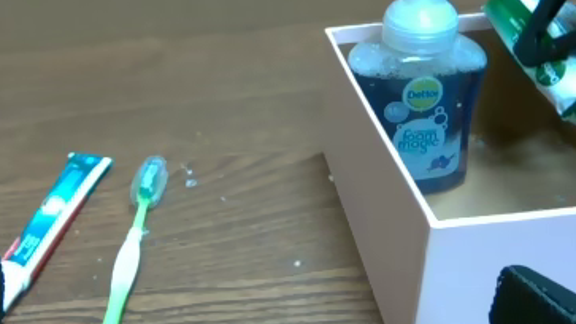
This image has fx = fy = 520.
If the end effector travels 37 cm straight along where it's pointed, does it stop short of the bottle? Return JSON.
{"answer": false}

Give the horizontal offset in the image from the fingertips to the bottle. [cm] Return JSON. Use signs: + is right.
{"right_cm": 10.3}

